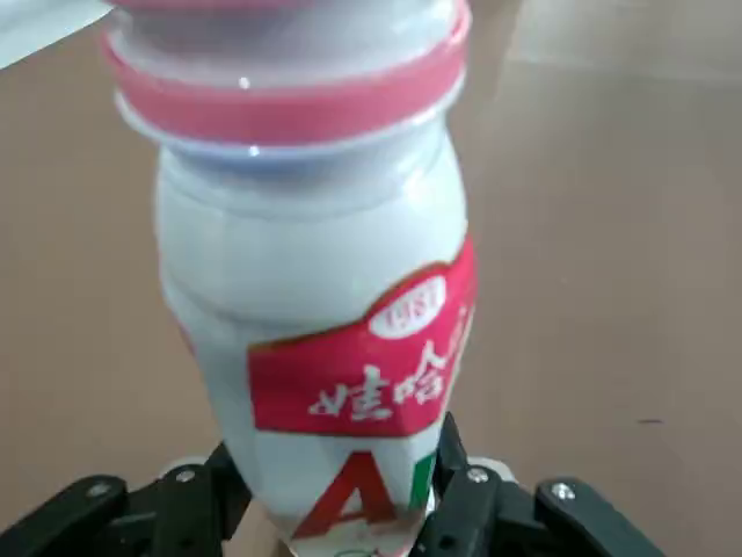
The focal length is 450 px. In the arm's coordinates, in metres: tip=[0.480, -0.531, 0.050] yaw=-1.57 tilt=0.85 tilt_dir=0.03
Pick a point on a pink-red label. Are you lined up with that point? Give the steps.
Pink-red label: pixel (370, 369)
Where the gripper would land, going straight down: (359, 480)
Error right in the image ~ 0.013 m
Error up in the image ~ -0.032 m, ignoring height (the point only appears above the landing spot because of the viewpoint)
Image right, in the arm's axes = (cos(yaw), sin(yaw)) = (cos(-1.57), sin(-1.57)) = (0.001, -1.000)
Image up, in the arm's axes = (-sin(yaw), cos(yaw)) = (1.000, 0.001)
Move = error right * image right + error up * image up = 0.013 * (0.001, -1.000) + (-0.032) * (1.000, 0.001) = (-0.032, -0.013) m
Target = tip + move = (0.480, -0.531) + (-0.032, -0.013) = (0.448, -0.544) m
Length of the move = sqrt((-0.032)**2 + (-0.013)**2) = 0.035 m
Lined up (within 0.02 m)? 0.035 >= 0.02, so no
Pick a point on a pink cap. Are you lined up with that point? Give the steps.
Pink cap: pixel (290, 110)
Where the gripper would land, going straight down: (359, 480)
Error right in the image ~ 0.006 m, ignoring height (the point only appears left of the landing spot because of the viewpoint)
Error up in the image ~ -0.022 m, ignoring height (the point only appears above the landing spot because of the viewpoint)
Image right, in the arm's axes = (cos(yaw), sin(yaw)) = (cos(-1.57), sin(-1.57)) = (0.001, -1.000)
Image up, in the arm's axes = (-sin(yaw), cos(yaw)) = (1.000, 0.001)
Move = error right * image right + error up * image up = 0.006 * (0.001, -1.000) + (-0.022) * (1.000, 0.001) = (-0.022, -0.006) m
Target = tip + move = (0.480, -0.531) + (-0.022, -0.006) = (0.458, -0.537) m
Length of the move = sqrt((-0.022)**2 + (-0.006)**2) = 0.023 m
Lined up (within 0.02 m)? 0.023 >= 0.02, so no
